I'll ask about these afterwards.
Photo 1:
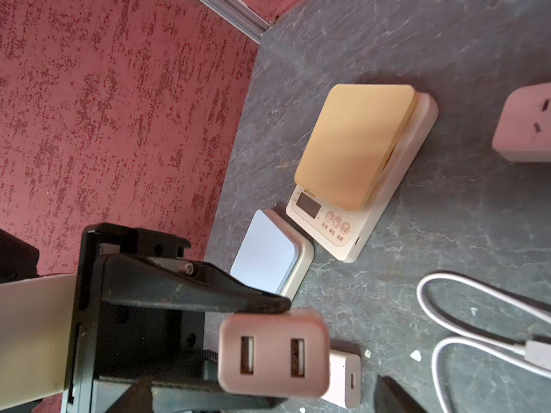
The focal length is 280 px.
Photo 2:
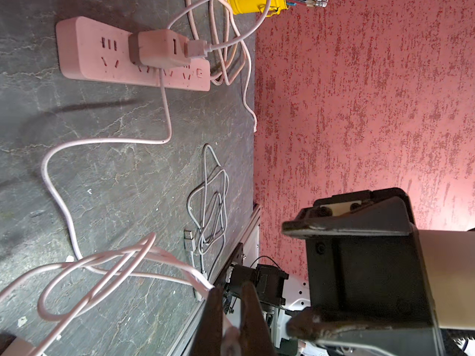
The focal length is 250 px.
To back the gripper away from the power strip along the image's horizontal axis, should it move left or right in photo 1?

left

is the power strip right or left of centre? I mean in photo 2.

left

